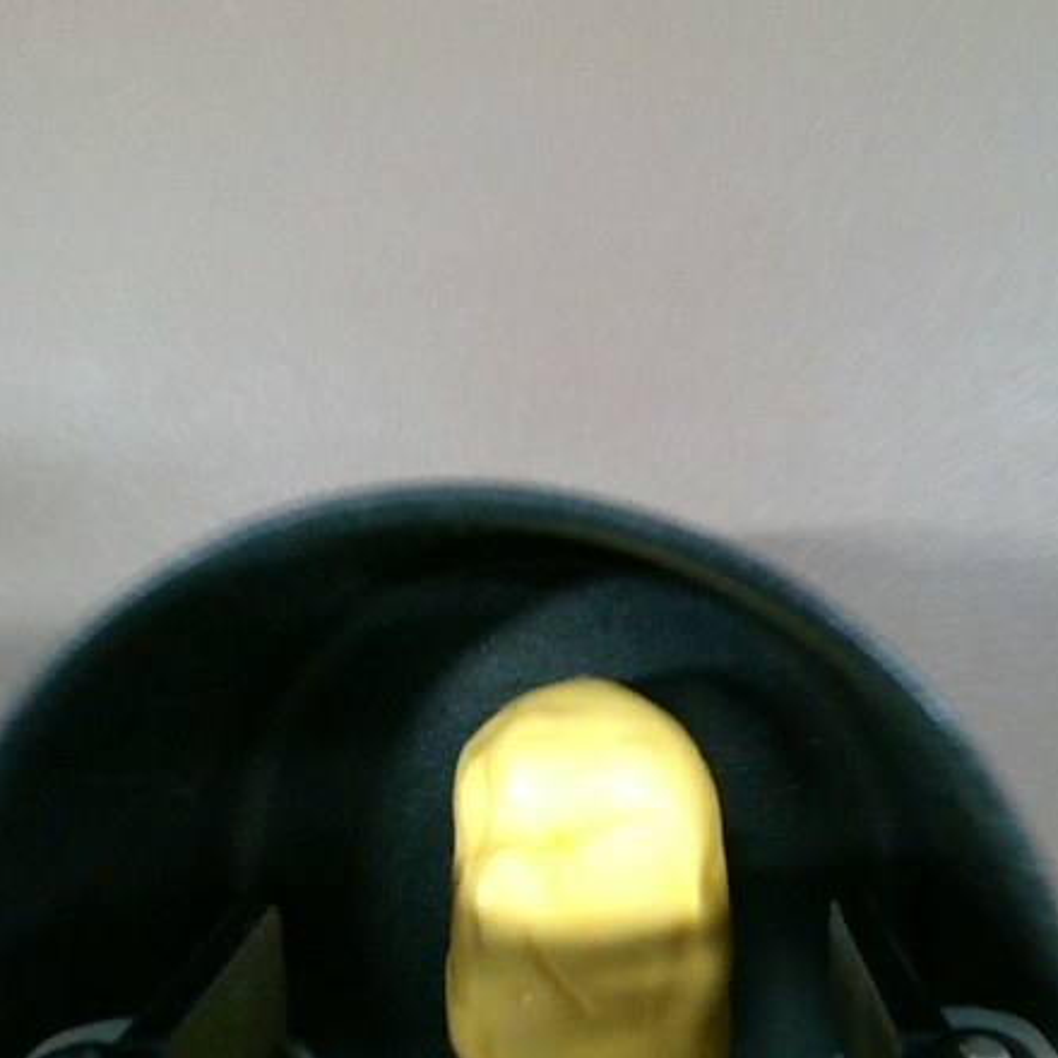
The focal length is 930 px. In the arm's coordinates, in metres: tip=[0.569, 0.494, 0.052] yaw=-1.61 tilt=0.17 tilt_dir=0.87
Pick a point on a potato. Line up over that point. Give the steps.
Potato: at (585, 902)
Spot straight below the gripper: (558, 919)
Error right in the picture ≈ 0.007 m
Error up in the picture ≈ 0.008 m
Picture right, in the arm's axes = (cos(yaw), sin(yaw)) = (cos(-1.61), sin(-1.61)) = (-0.039, -0.999)
Picture up, in the arm's axes = (-sin(yaw), cos(yaw)) = (0.999, -0.039)
Move = error right × picture right + error up × picture up = 0.007 × (-0.039, -0.999) + 0.008 × (0.999, -0.039) = (0.008, -0.007) m
New position = tip + move = (0.569, 0.494) + (0.008, -0.007) = (0.577, 0.487) m
Length of the move = √(0.008² + (-0.007)²) = 0.011 m
Lined up to begin with (within 0.02 m)? 0.011 < 0.02, so yes
